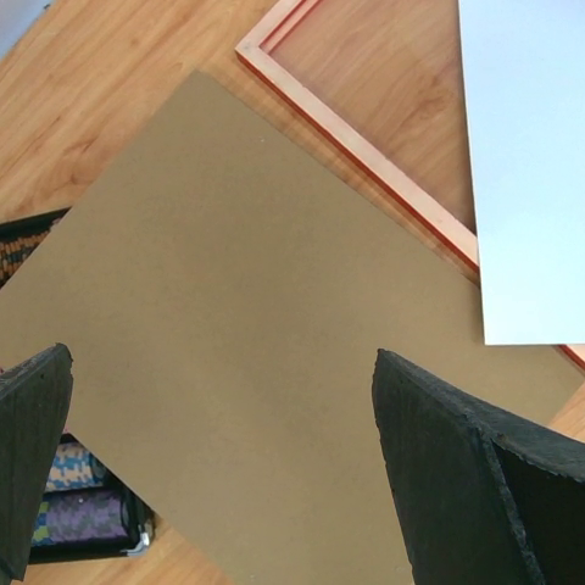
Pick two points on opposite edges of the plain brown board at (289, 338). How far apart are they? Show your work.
Real size ≈ 30.1 cm
Endpoints: (148, 502), (391, 221)
Apparent size = √((391 - 148)² + (502 - 221)²) = 371 px
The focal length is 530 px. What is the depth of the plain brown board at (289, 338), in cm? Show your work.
Depth = focal length · real size / apparent size = 530 · 30.1 / 371 = 43.0 cm
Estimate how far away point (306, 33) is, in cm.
46.8
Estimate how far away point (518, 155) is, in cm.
42.4
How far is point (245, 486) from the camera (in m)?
0.42
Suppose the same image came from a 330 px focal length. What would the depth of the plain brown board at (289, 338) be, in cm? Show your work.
Depth = focal length · real size / apparent size = 330 · 30.1 / 371 = 26.8 cm
